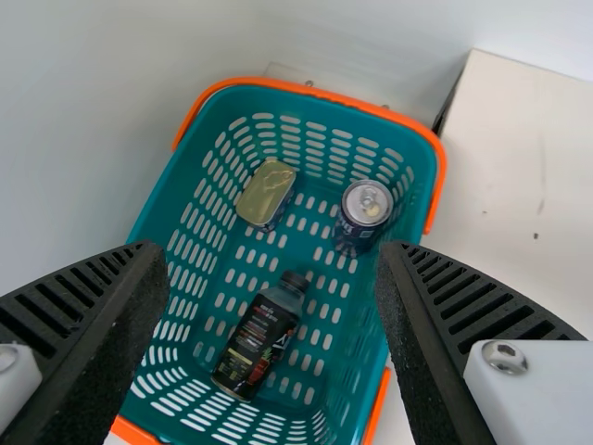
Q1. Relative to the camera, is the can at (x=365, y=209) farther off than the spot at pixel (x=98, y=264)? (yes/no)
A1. Yes

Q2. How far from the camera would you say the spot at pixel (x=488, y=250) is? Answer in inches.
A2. 15.1 inches

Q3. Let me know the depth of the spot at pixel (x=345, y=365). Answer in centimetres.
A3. 40.2 centimetres

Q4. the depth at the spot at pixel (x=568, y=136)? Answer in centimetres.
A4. 42.2 centimetres

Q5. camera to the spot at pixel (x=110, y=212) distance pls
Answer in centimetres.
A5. 44.5 centimetres

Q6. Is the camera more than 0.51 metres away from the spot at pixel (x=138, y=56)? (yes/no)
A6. No

